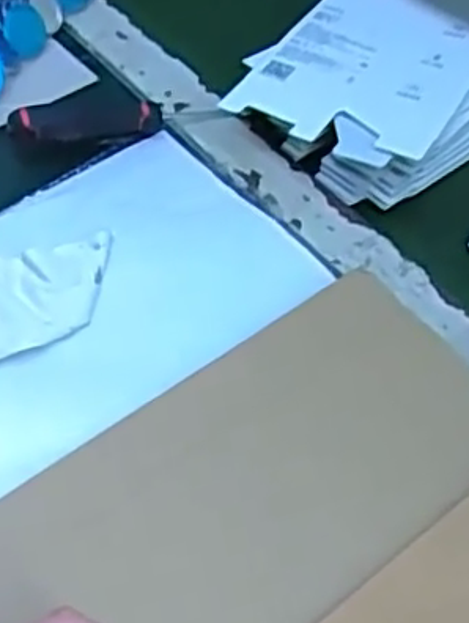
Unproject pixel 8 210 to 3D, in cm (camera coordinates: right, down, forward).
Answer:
(-12.6, -5.7, 51.1)

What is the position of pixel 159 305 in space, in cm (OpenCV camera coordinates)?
(-3.9, -0.3, 48.0)

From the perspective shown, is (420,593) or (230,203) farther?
(230,203)

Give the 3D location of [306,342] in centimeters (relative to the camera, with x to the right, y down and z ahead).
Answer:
(3.5, 1.5, 47.0)

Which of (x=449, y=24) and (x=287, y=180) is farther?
(x=449, y=24)

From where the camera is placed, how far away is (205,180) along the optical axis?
54.1cm

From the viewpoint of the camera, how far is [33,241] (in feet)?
1.604

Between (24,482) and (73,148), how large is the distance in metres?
0.212

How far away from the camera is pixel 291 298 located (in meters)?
0.491

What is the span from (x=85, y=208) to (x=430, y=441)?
0.221 meters

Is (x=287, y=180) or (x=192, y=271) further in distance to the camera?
(x=287, y=180)

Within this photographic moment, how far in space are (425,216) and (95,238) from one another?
0.201 metres

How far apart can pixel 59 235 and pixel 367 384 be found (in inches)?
7.03

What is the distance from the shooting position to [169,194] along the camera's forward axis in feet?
1.747

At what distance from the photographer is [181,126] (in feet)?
1.883

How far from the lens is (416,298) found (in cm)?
51.2

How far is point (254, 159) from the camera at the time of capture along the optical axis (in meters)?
0.561

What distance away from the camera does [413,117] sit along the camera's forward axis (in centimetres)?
54.9

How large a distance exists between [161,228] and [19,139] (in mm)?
101

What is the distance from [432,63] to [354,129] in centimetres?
8.9

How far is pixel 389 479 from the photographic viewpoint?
43.5 cm

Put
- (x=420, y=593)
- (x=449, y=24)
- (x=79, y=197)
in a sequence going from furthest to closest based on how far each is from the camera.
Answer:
(x=449, y=24) → (x=79, y=197) → (x=420, y=593)

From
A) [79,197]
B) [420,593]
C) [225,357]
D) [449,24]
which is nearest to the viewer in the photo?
[420,593]
